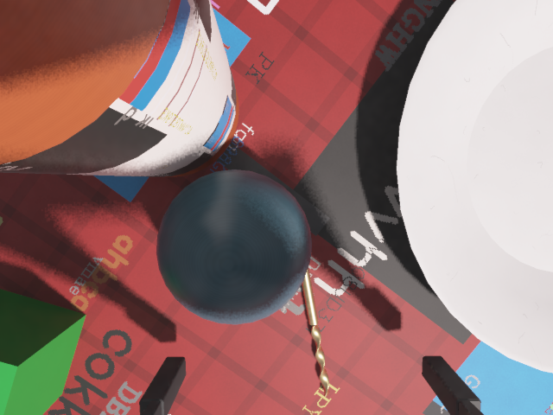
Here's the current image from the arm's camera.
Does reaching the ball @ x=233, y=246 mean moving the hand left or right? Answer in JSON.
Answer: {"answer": "left"}
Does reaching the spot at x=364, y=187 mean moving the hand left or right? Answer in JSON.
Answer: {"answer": "right"}
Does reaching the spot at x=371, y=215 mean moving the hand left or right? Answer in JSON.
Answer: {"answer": "right"}
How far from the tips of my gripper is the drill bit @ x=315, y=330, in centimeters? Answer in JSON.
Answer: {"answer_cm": 1.8}
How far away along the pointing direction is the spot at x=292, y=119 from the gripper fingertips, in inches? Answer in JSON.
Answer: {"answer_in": 0.8}
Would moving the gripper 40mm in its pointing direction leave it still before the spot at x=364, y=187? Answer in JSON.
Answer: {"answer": false}
